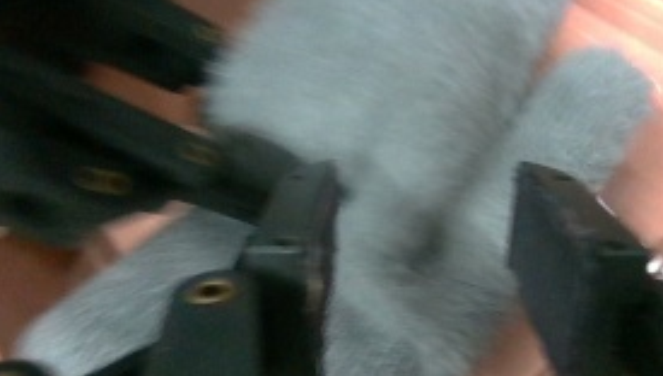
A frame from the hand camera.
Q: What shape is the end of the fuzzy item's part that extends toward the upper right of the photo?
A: It has a rounded end.
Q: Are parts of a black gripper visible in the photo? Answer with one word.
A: Yes
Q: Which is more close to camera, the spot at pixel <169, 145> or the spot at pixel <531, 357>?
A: the spot at pixel <169, 145>
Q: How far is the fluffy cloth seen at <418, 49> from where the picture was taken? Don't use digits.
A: fourteen centimetres
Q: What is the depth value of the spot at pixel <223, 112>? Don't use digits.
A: thirteen centimetres
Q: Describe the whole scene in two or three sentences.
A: A soft, fuzzy grey item lies on a reddish-brown surface. Black gripper parts reach in from the left and the lower right, with brass-coloured fittings visible on some of them. The picture is somewhat blurry.
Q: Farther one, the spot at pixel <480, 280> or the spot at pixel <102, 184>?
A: the spot at pixel <480, 280>
